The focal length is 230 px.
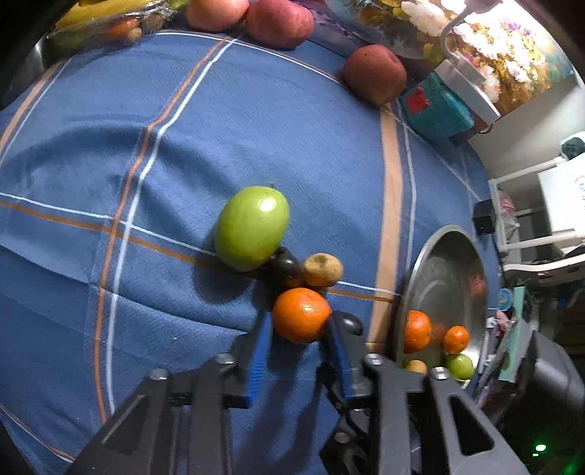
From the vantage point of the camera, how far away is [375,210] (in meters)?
0.19

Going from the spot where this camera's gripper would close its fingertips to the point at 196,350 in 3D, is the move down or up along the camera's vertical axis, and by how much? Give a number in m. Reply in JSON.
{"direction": "down", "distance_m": 0.024}

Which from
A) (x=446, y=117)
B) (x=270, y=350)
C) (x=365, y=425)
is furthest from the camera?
(x=446, y=117)

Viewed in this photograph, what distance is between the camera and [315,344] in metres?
0.16

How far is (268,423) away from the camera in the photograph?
13.4 centimetres

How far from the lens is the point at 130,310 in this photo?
0.11 meters

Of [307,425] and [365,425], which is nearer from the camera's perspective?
[365,425]

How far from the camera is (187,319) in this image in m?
0.12

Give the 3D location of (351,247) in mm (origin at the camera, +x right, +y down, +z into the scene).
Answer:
(44, -7, 175)

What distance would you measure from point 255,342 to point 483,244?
45.2 cm

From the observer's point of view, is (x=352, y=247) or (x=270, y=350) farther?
(x=352, y=247)

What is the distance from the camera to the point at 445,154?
0.29m

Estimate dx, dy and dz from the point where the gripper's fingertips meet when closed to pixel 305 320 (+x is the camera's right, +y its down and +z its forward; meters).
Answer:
(0.006, 0.001, -0.007)

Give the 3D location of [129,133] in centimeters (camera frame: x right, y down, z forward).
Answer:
(-11.9, -8.8, 10.8)

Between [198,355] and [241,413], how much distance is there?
0.05 meters

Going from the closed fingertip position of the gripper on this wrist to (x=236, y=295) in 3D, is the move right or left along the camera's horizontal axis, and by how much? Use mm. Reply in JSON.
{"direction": "left", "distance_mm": 37}

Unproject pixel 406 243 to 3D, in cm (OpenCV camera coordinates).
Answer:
(11.0, -1.4, 20.5)

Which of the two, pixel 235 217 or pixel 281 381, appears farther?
pixel 281 381

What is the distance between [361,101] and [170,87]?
204 mm

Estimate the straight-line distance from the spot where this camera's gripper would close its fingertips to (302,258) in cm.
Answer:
4.4

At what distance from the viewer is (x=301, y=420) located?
14.5 cm

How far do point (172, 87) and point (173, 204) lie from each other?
113mm

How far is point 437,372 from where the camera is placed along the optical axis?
0.217ft

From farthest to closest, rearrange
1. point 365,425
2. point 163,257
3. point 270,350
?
1. point 270,350
2. point 163,257
3. point 365,425

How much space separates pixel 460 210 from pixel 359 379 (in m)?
0.34

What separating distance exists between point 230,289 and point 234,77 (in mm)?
184

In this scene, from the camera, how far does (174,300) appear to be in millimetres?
121
